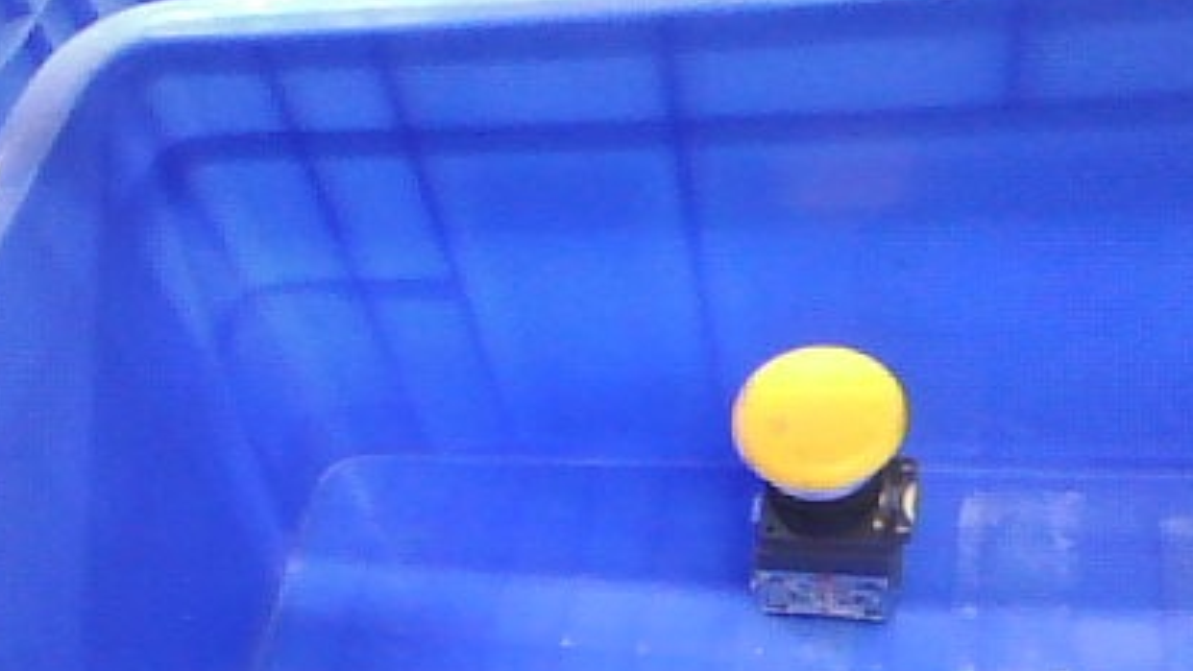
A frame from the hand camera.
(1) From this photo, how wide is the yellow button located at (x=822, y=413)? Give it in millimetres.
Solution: Approx. 37 mm.
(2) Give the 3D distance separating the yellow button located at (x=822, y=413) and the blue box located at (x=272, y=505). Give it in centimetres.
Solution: Approx. 16.6 cm.
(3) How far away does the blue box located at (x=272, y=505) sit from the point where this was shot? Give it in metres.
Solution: Approx. 0.405 m.
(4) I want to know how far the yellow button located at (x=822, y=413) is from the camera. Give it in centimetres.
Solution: Approx. 30.9 cm.
